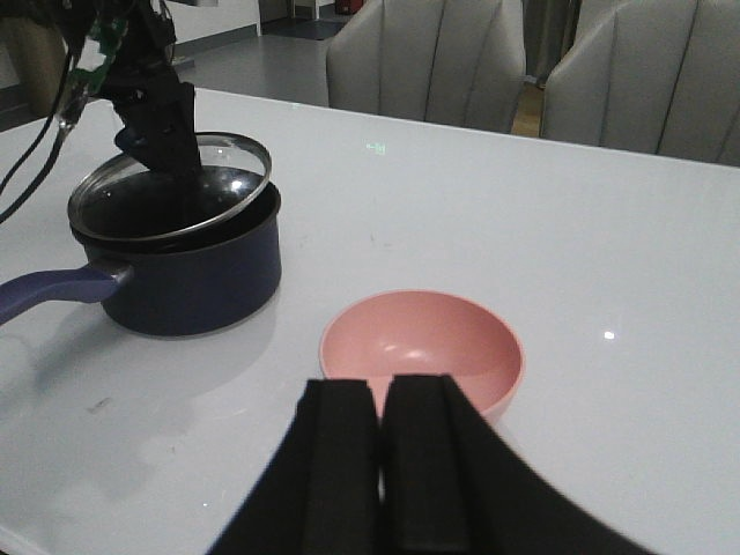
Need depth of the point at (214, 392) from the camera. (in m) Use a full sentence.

Measured from the camera, the point at (214, 392) is 0.422m away.

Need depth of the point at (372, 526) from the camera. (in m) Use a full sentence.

Measured from the camera, the point at (372, 526) is 0.070m away.

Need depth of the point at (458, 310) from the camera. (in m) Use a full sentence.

Measured from the camera, the point at (458, 310) is 0.421m away.

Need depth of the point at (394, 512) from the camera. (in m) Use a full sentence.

Measured from the camera, the point at (394, 512) is 0.077m away.

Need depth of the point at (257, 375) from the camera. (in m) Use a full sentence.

Measured from the camera, the point at (257, 375) is 0.437m away.

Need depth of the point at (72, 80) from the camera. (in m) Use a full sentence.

Measured from the camera, the point at (72, 80) is 0.382m away.

